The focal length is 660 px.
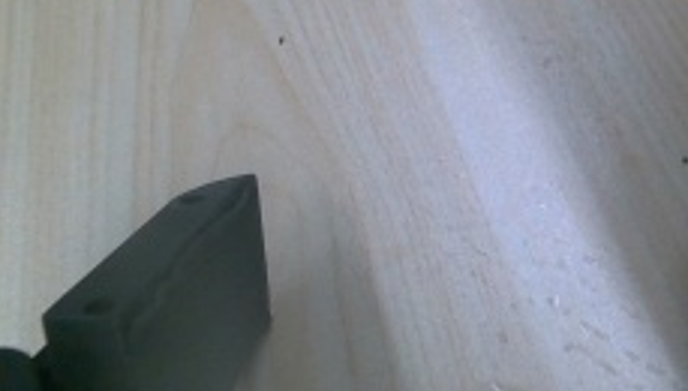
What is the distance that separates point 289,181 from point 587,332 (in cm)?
5.6

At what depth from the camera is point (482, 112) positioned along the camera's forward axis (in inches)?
4.66

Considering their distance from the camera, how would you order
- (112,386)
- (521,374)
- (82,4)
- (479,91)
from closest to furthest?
1. (112,386)
2. (521,374)
3. (479,91)
4. (82,4)

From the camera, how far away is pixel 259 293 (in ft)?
0.339

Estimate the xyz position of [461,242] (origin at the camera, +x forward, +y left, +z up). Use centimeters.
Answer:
(10.7, -2.0, -0.8)

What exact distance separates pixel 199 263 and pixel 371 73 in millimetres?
62

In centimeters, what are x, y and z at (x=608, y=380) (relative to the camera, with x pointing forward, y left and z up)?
(9.4, -4.0, -2.8)

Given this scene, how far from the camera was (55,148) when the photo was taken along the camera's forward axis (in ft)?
0.422

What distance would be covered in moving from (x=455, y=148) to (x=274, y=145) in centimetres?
3.2

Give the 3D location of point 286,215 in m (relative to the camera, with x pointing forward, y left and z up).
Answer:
(0.115, 0.009, -0.003)

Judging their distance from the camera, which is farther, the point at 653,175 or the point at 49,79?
the point at 49,79

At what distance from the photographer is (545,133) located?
114mm

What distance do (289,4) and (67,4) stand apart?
0.047 metres

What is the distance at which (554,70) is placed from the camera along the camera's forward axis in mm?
120

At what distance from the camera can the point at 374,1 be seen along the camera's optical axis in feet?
0.440

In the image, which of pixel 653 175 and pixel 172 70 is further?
pixel 172 70

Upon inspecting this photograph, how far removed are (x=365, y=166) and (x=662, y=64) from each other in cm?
6.1

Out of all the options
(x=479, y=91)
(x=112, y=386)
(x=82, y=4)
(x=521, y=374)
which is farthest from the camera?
(x=82, y=4)

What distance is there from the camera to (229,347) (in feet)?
0.271

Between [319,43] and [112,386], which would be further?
[319,43]

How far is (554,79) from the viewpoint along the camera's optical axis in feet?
0.391

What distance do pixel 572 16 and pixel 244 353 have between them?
8.8 centimetres

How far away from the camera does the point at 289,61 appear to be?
0.427 ft
